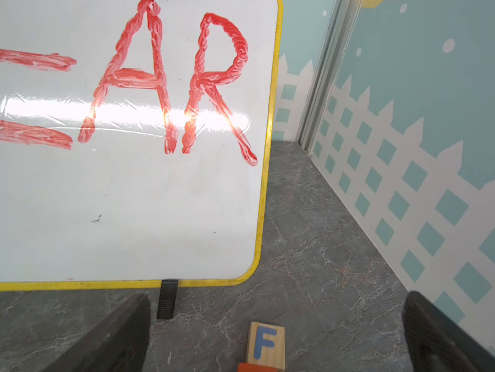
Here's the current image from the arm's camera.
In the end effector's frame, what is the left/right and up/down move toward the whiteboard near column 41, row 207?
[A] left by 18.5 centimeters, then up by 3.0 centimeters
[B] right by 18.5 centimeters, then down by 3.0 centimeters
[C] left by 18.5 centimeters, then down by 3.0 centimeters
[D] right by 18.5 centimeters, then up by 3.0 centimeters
[C]
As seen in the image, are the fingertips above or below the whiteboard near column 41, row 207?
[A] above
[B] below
[B]
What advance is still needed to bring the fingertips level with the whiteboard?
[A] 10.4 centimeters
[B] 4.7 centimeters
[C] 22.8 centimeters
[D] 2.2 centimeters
[A]
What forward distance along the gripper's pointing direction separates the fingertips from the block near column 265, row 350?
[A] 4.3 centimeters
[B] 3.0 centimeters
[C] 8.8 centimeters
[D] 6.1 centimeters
[D]
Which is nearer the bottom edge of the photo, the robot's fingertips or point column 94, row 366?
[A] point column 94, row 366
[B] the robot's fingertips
[A]
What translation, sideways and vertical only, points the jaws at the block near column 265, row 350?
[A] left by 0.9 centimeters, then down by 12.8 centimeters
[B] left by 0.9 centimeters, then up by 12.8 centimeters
[A]
